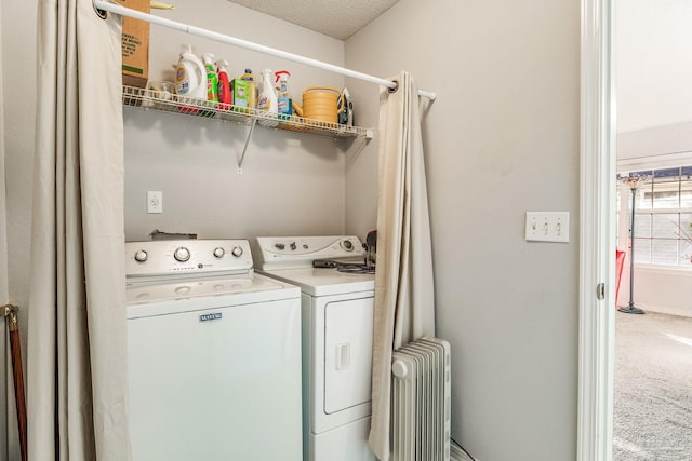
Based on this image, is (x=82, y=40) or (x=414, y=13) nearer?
(x=82, y=40)

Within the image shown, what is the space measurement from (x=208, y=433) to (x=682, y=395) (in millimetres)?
3215

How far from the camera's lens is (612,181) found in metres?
1.22

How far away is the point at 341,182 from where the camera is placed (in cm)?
256

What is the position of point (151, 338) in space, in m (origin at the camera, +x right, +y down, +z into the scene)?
(-0.65, 0.36, 1.18)

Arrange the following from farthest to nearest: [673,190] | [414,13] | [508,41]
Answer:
[673,190], [414,13], [508,41]

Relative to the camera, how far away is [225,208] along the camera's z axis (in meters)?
2.10

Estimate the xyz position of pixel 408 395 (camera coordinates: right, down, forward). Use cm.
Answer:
(26, 70, 149)

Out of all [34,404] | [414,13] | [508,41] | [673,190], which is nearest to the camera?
[34,404]

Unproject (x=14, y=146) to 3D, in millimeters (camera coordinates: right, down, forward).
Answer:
(-1340, -341, 1416)

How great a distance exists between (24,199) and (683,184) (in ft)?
22.1

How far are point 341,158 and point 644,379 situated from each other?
117 inches

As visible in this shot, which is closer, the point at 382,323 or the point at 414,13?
the point at 382,323

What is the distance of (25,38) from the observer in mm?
1450

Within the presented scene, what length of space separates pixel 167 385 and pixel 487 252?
1.38 meters

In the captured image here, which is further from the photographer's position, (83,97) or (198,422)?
(198,422)

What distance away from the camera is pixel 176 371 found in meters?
1.22

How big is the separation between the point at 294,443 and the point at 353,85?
2178 mm

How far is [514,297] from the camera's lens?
149 centimetres

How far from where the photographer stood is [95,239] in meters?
1.02

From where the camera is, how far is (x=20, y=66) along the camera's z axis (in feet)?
4.72

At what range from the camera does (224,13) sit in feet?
6.77

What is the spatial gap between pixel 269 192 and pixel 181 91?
30.7 inches
